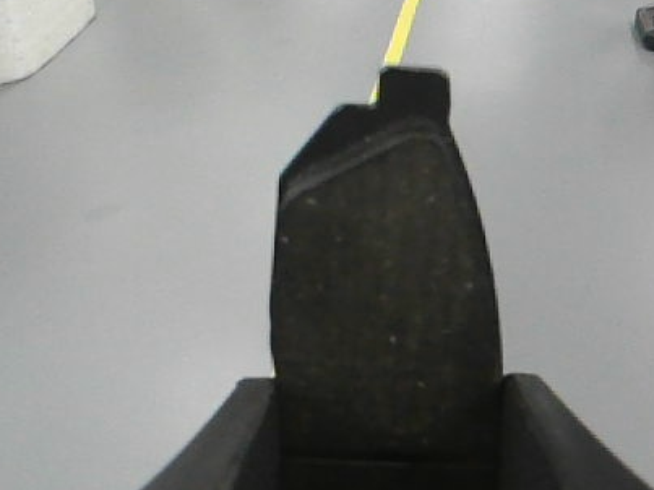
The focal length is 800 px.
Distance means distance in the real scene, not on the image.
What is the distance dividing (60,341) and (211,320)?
277 mm

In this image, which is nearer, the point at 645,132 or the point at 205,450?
the point at 205,450

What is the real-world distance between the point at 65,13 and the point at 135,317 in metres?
1.80

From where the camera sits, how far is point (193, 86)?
2475 mm

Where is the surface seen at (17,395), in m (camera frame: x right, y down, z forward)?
(-0.531, 0.258, 1.435)

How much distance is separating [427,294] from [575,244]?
5.769ft

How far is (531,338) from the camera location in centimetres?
141.2

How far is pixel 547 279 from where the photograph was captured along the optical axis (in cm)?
154.0

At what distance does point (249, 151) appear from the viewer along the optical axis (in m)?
2.10

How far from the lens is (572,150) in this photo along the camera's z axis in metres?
2.16

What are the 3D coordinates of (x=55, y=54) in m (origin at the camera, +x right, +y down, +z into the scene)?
(-0.955, -0.678, 2.925)

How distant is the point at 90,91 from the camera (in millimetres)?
2484

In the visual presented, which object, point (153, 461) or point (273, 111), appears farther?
point (273, 111)

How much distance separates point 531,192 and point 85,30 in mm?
2007

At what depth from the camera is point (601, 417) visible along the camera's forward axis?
55.88 inches

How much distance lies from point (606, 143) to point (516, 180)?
47.6cm

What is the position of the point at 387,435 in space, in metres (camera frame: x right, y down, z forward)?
(0.008, 0.025, 0.103)

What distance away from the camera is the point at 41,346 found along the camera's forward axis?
153.7 cm

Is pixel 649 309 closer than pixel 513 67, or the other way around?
pixel 649 309

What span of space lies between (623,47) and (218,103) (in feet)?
4.55

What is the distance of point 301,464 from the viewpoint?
9.9 centimetres

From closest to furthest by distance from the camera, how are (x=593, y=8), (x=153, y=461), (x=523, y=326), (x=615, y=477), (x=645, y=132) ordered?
(x=615, y=477) < (x=153, y=461) < (x=523, y=326) < (x=645, y=132) < (x=593, y=8)

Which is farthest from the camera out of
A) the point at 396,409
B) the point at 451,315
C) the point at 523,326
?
the point at 523,326
